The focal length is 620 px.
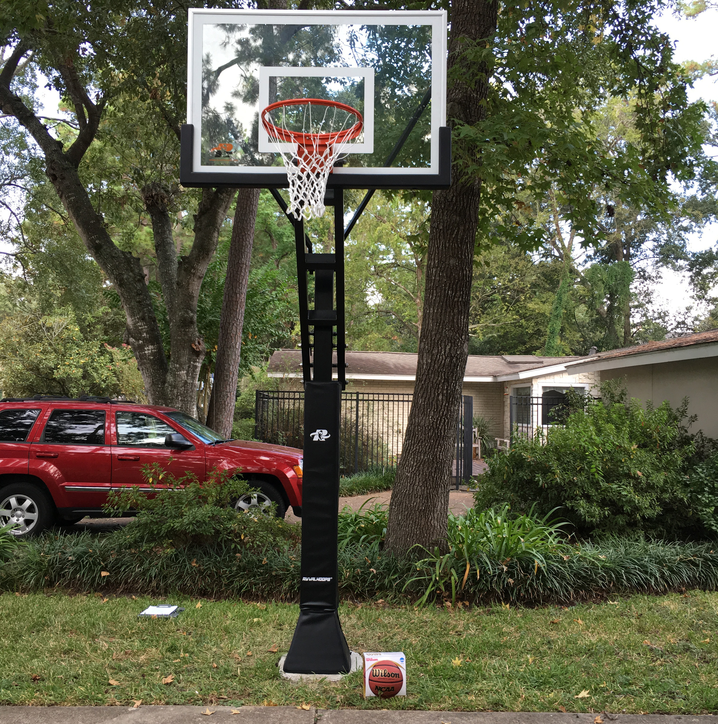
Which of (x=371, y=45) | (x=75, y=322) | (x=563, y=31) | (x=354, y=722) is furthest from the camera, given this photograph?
(x=75, y=322)

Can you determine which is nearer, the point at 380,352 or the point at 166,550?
the point at 166,550

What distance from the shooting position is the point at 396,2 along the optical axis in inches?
323

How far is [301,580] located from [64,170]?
28.9 feet

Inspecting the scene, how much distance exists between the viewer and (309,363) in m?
5.19

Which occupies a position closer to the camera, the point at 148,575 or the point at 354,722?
the point at 354,722

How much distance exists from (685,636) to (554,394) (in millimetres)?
16493

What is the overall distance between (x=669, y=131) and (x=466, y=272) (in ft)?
10.3

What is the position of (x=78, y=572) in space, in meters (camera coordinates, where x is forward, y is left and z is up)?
(6.32, 2.86, -2.15)

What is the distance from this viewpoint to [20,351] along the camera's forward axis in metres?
18.6

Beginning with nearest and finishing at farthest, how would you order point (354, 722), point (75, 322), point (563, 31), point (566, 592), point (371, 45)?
point (354, 722)
point (371, 45)
point (566, 592)
point (563, 31)
point (75, 322)

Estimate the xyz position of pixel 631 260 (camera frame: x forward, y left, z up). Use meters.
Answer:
(35.72, -15.71, 5.83)

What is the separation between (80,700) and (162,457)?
14.8ft

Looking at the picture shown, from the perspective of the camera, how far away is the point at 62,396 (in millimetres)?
8891

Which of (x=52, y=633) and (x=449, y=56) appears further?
(x=449, y=56)

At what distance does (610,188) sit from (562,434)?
3.10m

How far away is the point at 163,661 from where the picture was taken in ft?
14.6

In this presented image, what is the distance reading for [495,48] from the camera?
5895mm

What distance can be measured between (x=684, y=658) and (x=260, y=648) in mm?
3148

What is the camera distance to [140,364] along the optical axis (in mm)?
10266

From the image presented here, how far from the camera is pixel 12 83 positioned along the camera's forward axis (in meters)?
16.5

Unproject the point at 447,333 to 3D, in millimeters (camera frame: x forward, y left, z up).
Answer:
(6480, -925, 297)

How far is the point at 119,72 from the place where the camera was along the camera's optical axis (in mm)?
12289
